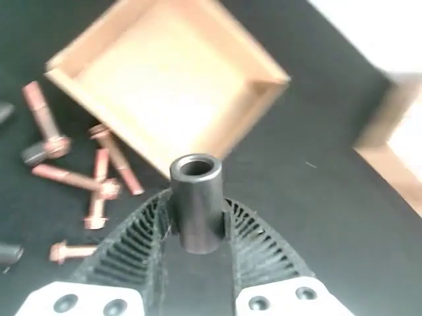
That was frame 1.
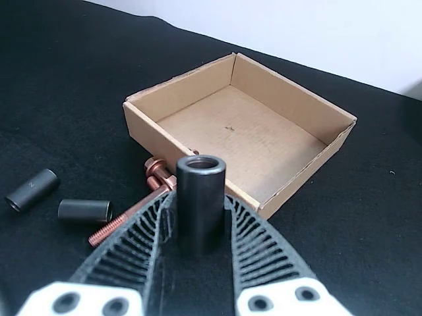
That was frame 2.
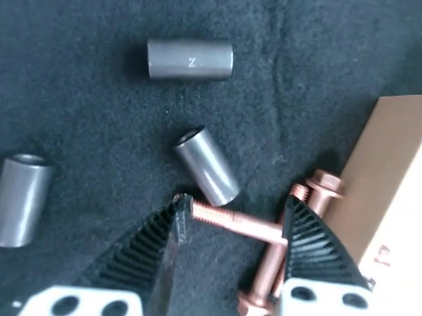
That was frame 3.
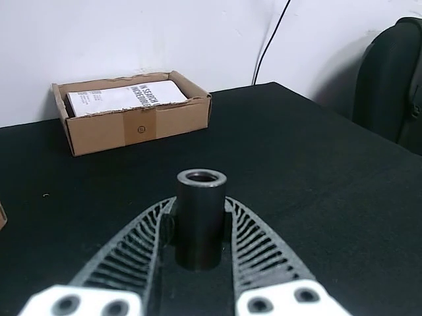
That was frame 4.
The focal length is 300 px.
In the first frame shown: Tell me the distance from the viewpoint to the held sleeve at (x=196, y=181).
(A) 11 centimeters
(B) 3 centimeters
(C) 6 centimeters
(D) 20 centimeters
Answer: A
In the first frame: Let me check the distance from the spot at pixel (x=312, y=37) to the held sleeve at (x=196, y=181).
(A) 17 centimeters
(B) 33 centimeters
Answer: B
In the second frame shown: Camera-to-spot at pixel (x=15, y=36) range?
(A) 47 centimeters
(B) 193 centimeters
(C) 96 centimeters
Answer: A
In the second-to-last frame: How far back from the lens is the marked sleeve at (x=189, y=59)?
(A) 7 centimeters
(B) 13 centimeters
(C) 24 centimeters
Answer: B
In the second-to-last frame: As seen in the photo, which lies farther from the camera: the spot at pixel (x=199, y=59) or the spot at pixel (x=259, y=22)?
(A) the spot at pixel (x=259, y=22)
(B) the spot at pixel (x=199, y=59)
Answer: A
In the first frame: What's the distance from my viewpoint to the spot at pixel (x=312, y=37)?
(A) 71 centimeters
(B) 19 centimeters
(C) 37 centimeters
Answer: C
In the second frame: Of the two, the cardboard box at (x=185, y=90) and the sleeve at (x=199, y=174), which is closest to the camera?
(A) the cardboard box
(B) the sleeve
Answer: B
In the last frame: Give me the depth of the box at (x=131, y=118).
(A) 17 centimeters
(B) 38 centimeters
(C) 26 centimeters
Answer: B
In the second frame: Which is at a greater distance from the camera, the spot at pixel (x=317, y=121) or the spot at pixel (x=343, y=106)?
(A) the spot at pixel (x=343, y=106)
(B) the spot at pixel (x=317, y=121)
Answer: A
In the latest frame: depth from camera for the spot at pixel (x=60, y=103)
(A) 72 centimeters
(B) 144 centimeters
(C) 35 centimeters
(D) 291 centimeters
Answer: C
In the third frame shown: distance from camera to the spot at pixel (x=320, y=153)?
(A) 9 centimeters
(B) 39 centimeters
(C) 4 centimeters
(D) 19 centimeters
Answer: D
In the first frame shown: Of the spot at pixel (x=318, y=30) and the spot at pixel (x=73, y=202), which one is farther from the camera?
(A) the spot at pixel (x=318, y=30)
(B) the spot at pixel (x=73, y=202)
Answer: A
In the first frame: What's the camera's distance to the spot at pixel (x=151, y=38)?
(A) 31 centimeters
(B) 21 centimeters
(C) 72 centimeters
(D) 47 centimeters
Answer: A
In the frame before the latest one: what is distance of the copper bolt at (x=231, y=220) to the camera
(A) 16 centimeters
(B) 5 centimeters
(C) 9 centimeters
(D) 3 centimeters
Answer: A
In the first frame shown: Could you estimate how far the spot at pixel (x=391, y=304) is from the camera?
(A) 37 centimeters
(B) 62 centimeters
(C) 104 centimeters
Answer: A
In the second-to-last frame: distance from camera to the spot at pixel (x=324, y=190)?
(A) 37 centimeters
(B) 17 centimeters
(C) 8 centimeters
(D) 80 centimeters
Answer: B
